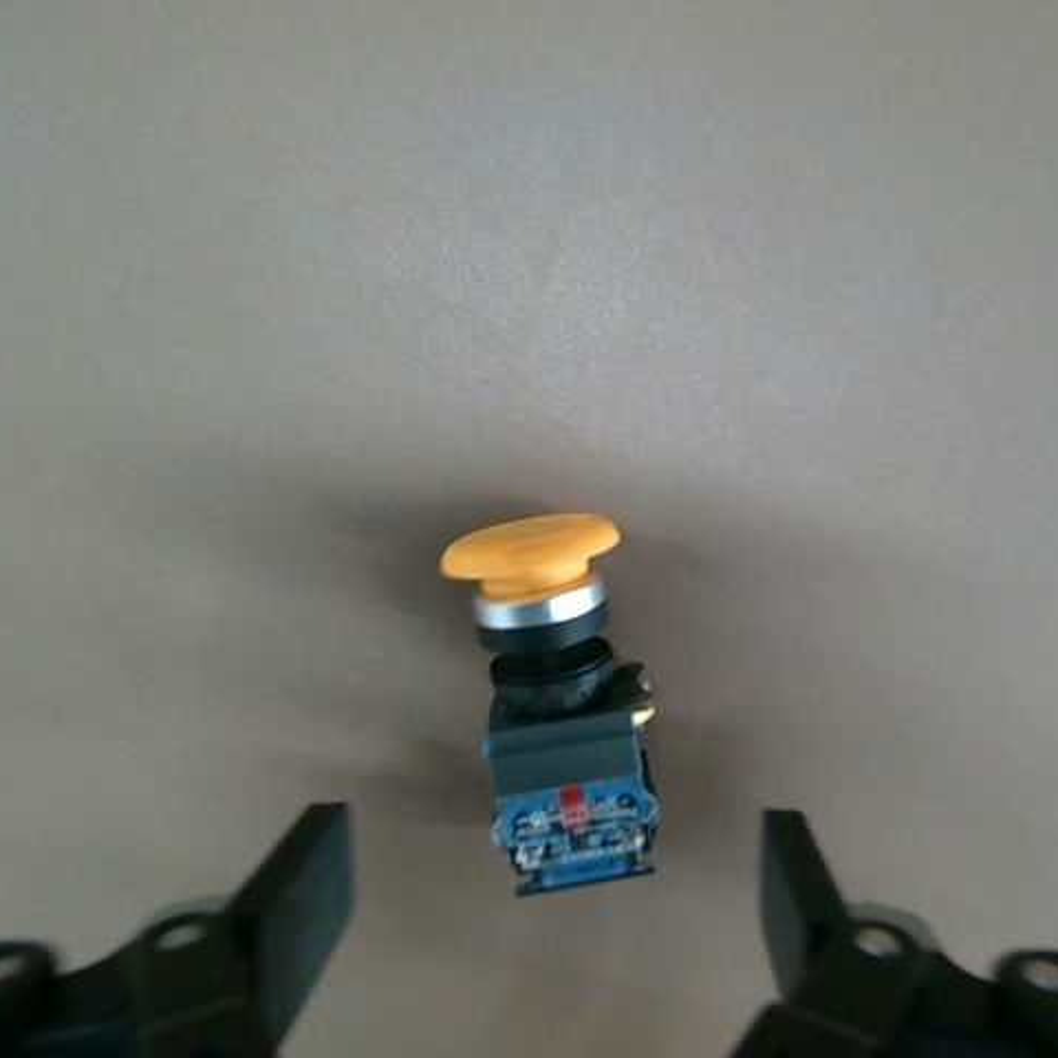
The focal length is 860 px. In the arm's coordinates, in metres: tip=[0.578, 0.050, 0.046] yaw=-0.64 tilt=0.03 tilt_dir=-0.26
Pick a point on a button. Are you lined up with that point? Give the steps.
Button: at (545, 686)
Where the gripper would land: (564, 806)
Offset right in the picture ≈ -0.004 m
Offset up in the picture ≈ 0.026 m
Picture right, in the arm's axes = (cos(yaw), sin(yaw)) = (cos(-0.64), sin(-0.64)) = (0.802, -0.597)
Picture up, in the arm's axes = (-sin(yaw), cos(yaw)) = (0.597, 0.802)
Move = offset right × picture right + offset up × picture up = -0.004 × (0.802, -0.597) + 0.026 × (0.597, 0.802) = (0.012, 0.023) m
New position = tip + move = (0.578, 0.050) + (0.012, 0.023) = (0.590, 0.073) m
Length of the move = √(0.012² + 0.023²) = 0.026 m
Lined up (within 0.02 m)? 0.026 ≥ 0.02, so no
